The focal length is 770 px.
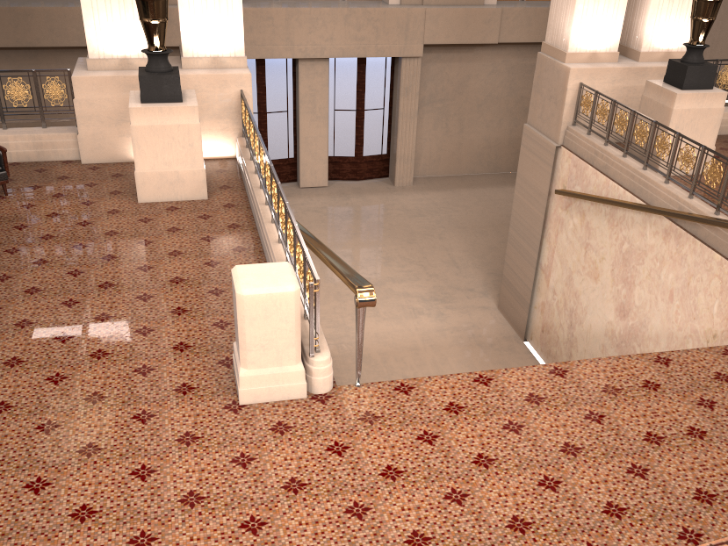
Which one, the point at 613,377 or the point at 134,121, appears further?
the point at 134,121

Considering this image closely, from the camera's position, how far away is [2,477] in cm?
426

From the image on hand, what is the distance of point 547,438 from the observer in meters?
4.73

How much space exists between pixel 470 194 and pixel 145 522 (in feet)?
45.9

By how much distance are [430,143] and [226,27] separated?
366 inches

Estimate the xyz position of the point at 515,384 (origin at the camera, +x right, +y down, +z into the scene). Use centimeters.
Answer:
(104, 76, 527)

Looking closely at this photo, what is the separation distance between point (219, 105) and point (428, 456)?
5.85 metres

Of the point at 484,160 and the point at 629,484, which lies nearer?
the point at 629,484

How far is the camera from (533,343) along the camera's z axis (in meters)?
11.4

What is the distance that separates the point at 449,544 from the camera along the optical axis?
3.90 metres

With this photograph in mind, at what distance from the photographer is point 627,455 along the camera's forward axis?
461 centimetres

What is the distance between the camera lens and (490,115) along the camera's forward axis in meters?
17.9

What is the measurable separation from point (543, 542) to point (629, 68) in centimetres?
774

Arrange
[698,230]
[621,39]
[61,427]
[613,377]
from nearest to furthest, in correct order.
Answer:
[61,427] < [613,377] < [698,230] < [621,39]

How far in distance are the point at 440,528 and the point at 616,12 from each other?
8072 mm

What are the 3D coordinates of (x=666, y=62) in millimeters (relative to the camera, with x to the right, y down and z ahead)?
(3937, -2722, 10414)

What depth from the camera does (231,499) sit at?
13.6 feet

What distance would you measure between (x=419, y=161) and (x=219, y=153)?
30.1 feet

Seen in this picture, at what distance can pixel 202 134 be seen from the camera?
30.2ft

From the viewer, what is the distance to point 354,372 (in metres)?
10.7

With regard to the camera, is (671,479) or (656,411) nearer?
(671,479)

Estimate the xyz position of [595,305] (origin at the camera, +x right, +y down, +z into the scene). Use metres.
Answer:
(2.88, 0.40, 9.61)

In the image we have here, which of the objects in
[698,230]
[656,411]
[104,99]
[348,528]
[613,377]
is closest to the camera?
[348,528]
